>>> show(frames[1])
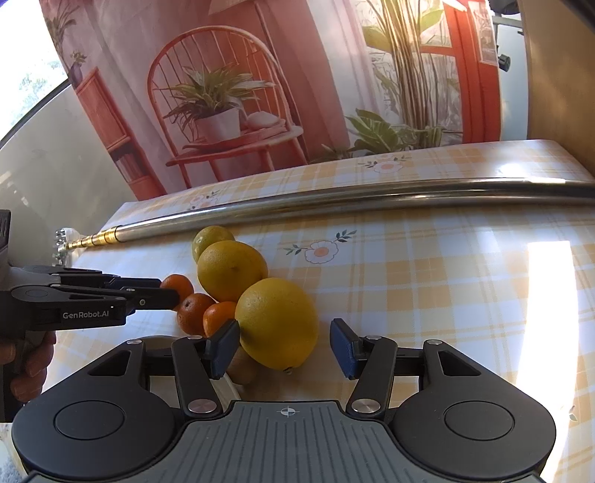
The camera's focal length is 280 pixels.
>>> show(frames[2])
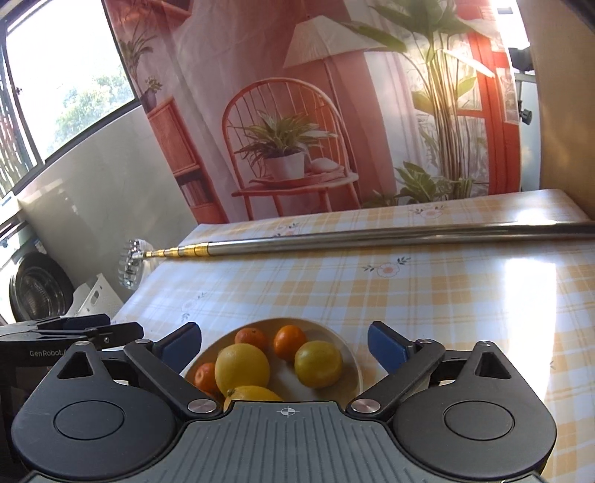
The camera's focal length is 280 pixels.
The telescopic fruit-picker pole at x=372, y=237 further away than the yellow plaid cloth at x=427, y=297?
Yep
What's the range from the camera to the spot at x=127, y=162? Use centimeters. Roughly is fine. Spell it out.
One hundred sixteen centimetres
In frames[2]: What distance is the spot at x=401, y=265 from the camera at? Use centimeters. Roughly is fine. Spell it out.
Thirty-six centimetres
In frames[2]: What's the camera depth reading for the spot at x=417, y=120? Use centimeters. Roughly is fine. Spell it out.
Sixty centimetres
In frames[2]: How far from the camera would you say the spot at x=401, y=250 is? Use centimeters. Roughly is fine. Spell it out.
Thirty-eight centimetres
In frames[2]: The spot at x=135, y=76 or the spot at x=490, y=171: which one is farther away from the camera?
The spot at x=135, y=76
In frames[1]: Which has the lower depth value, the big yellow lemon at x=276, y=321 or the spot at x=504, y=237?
The big yellow lemon at x=276, y=321
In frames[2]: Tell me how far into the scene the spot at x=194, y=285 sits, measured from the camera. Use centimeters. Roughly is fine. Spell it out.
Fifty centimetres
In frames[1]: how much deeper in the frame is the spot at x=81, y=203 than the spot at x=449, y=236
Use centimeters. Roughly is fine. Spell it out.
Eighty-four centimetres
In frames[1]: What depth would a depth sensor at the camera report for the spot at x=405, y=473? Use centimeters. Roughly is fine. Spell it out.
Three centimetres
